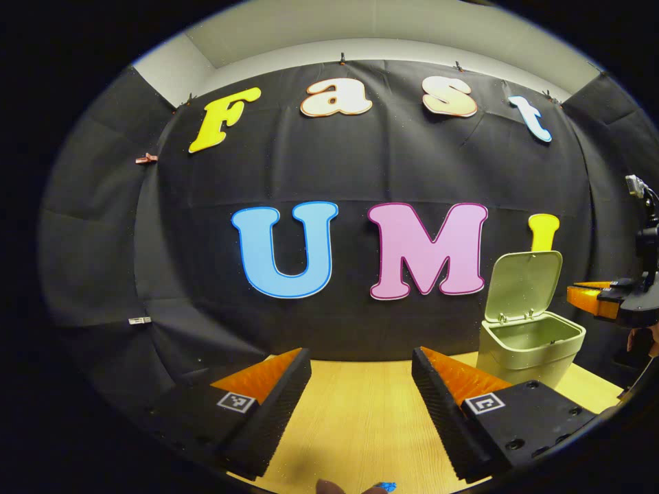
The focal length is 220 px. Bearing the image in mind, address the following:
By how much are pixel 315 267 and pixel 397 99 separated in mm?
641

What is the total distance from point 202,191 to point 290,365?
773 mm

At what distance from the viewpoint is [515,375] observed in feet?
0.691

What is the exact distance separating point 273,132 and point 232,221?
0.353 meters

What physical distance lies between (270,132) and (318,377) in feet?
3.067

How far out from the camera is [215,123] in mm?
652

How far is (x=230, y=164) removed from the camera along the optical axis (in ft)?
2.121

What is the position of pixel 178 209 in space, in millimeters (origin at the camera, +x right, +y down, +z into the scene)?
(-600, -170, 709)

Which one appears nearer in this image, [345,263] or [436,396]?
[436,396]

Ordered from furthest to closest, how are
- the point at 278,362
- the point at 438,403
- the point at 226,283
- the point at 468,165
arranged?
the point at 226,283, the point at 468,165, the point at 278,362, the point at 438,403

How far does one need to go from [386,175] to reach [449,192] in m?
0.179

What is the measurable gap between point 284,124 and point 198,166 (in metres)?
0.369

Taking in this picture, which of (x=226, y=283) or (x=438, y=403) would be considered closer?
(x=438, y=403)

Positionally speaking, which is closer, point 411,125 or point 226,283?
point 411,125

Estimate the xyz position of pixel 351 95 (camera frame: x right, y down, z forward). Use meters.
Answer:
(0.049, -0.552, 0.545)

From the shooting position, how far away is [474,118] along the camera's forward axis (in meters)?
0.455

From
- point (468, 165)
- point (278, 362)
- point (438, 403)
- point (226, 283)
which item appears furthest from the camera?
point (226, 283)

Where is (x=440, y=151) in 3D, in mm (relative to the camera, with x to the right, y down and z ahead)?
(296, -306, 501)

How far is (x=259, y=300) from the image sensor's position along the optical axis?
2.206 ft

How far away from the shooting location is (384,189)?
0.552 meters

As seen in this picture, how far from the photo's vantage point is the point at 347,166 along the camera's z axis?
0.568 metres

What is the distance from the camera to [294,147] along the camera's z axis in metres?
0.602

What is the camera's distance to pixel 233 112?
0.634 metres
